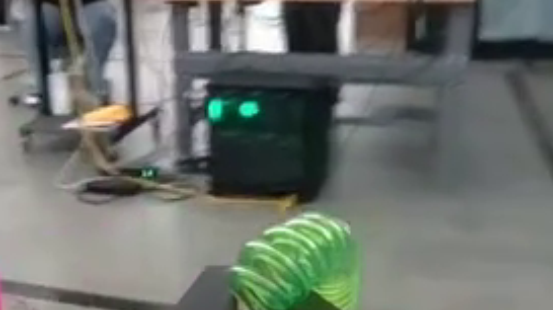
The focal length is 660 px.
Point (391, 118) lies at roughly 3.84 metres from the camera.
The image puts point (11, 80) at a depth of 4.81 metres.
Relative to the camera, point (73, 304) sits at a depth of 2.03 metres.
The distance from the camera to point (479, 308) is 2.11 metres.
The estimated depth of point (128, 92) from the camera is 3.47 metres.
From the camera's viewpoint, the farther of point (65, 7) and point (278, 272) is point (65, 7).
